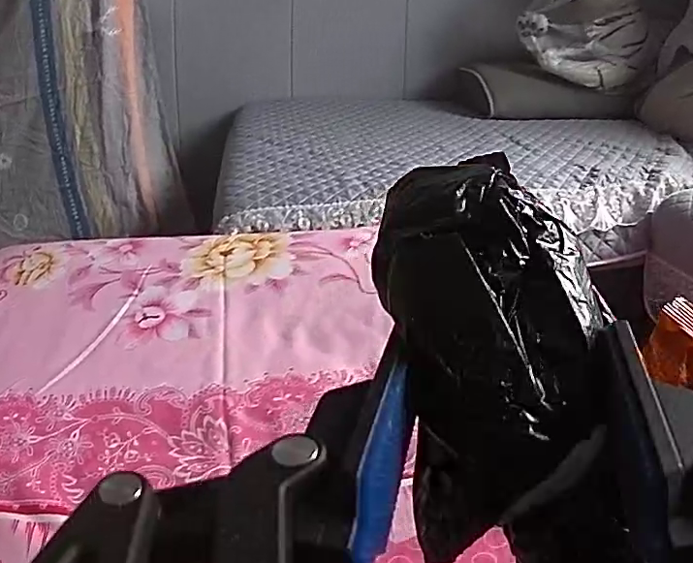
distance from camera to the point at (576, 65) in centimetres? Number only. 177
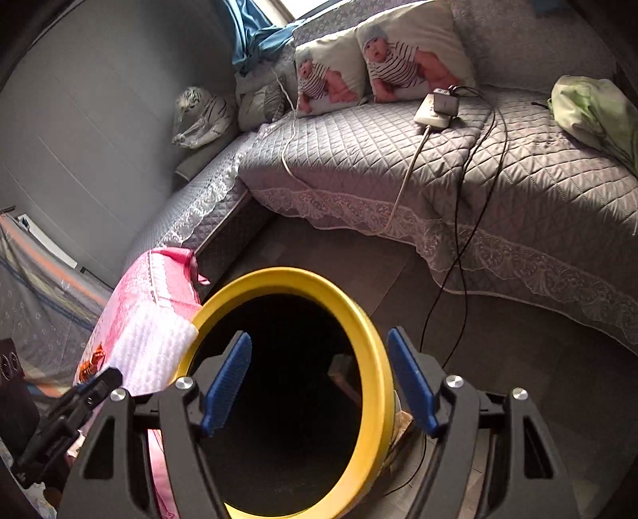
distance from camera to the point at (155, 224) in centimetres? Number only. 136
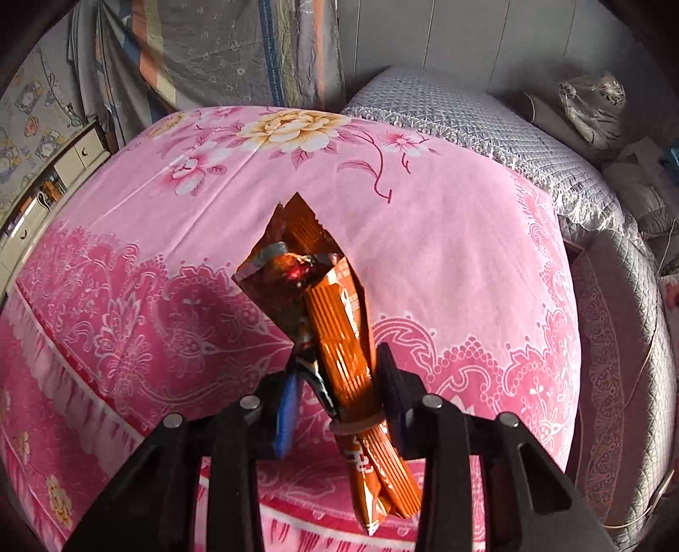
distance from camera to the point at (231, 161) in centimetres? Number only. 23
